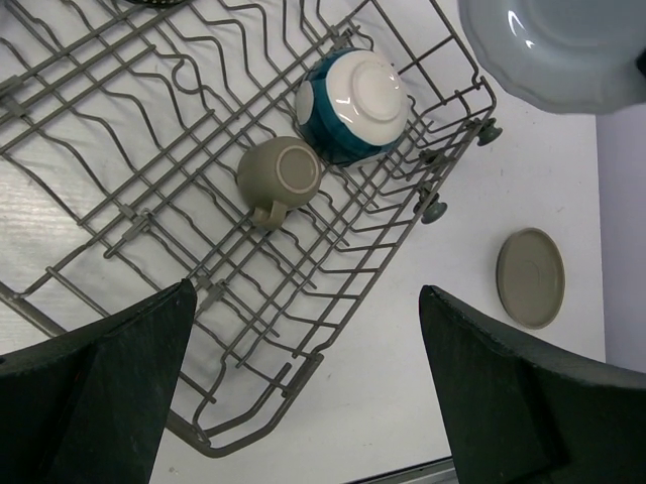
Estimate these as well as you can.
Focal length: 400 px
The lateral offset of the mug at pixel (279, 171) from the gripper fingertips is 0.03 m to the left.
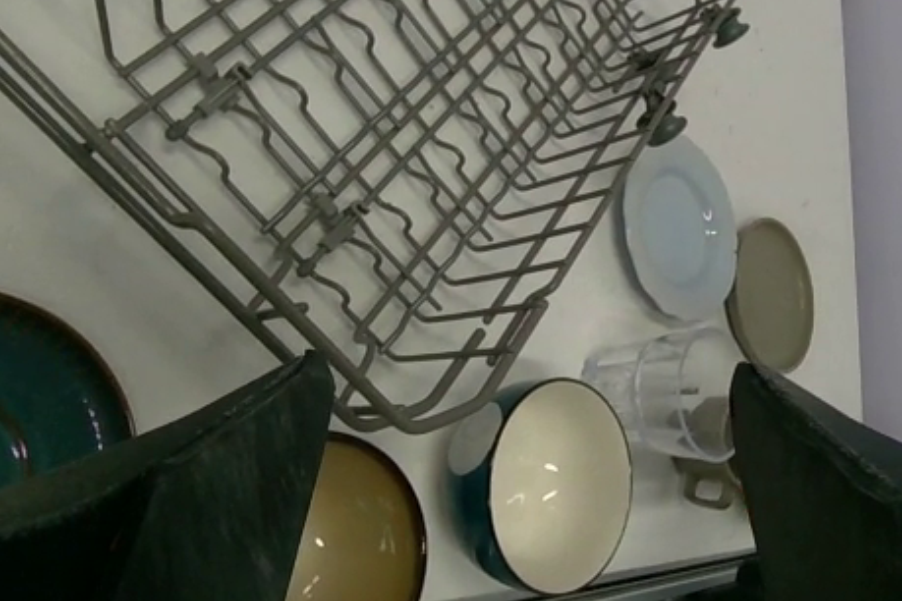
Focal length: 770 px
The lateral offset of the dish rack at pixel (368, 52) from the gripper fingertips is 0.10 m to the left.
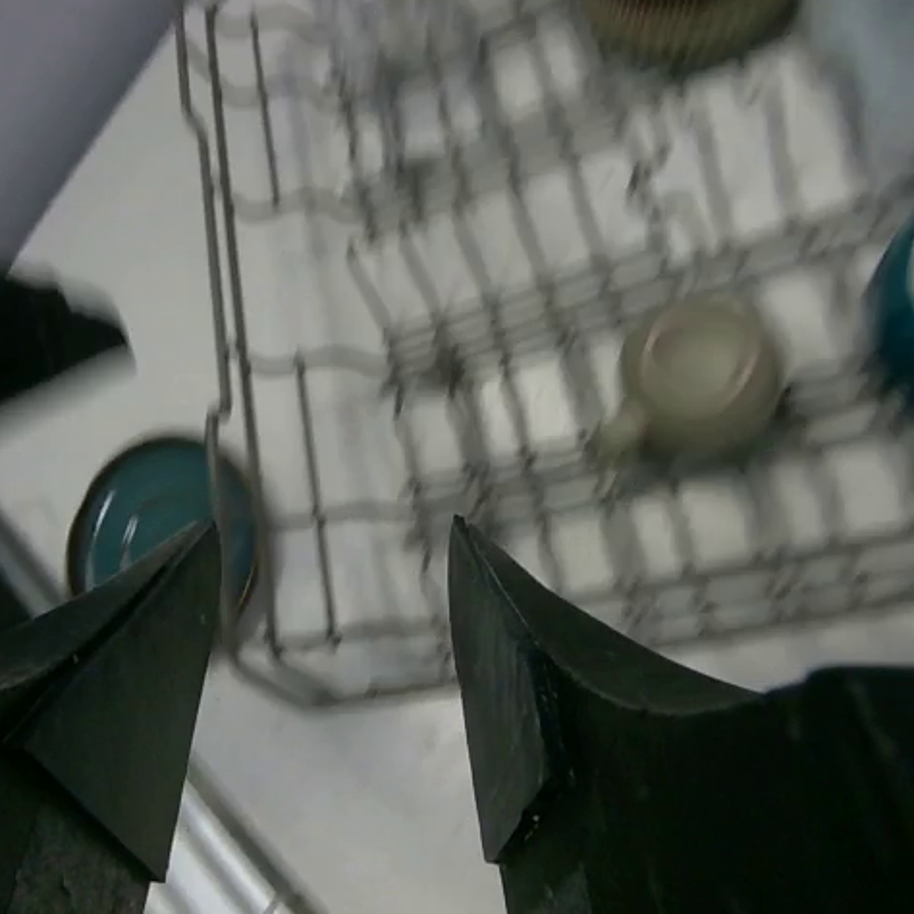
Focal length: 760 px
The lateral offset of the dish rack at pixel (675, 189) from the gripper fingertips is 0.16 m to the right.
